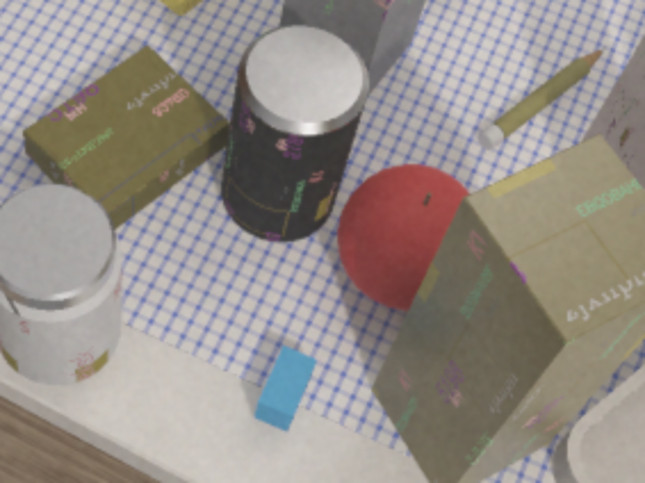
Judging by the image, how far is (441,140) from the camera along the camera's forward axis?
2.570 feet

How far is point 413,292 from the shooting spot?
67.9 cm

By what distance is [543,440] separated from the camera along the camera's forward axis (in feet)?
2.228

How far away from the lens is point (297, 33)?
2.145 feet

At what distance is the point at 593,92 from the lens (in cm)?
81.6

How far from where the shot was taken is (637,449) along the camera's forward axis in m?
0.704

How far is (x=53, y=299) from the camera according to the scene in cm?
58.5

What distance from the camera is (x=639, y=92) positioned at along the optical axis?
27.02 inches
